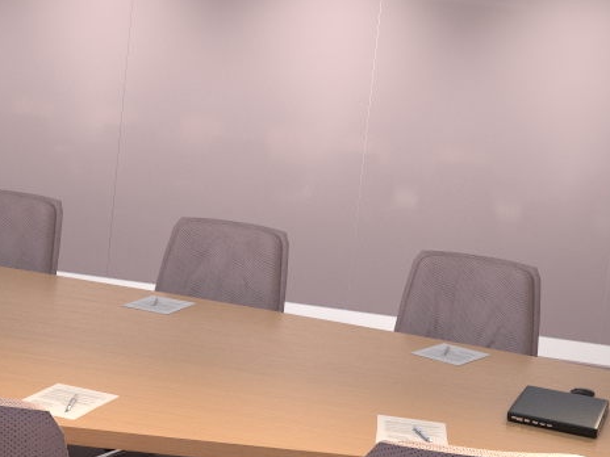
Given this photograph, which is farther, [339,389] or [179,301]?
[179,301]

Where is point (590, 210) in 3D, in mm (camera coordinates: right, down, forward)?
(1724, -109, 7065)

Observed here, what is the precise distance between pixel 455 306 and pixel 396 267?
2.86 metres

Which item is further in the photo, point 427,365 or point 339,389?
point 427,365

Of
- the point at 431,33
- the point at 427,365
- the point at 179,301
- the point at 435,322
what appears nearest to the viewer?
the point at 427,365

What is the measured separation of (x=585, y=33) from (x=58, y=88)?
330 cm

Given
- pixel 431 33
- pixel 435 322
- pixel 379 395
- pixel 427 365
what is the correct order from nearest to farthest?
pixel 379 395, pixel 427 365, pixel 435 322, pixel 431 33

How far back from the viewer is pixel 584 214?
7.07 meters

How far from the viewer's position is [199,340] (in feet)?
11.5

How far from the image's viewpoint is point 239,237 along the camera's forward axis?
15.1 ft

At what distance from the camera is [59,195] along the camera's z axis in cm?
748

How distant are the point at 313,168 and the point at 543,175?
1.40 m

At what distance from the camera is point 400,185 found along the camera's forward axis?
719 cm

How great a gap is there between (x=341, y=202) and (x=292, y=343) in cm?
370

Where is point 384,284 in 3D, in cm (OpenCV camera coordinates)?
(49, 35, 728)

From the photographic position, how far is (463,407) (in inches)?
122

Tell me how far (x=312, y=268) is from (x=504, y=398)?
413cm

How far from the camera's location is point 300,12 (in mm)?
7142

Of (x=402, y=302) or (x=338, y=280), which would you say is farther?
(x=338, y=280)

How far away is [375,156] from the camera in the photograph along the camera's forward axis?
7.19 metres

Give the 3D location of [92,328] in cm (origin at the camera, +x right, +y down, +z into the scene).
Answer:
(-64, 30, 350)

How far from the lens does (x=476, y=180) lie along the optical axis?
713cm

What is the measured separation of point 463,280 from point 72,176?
373 cm
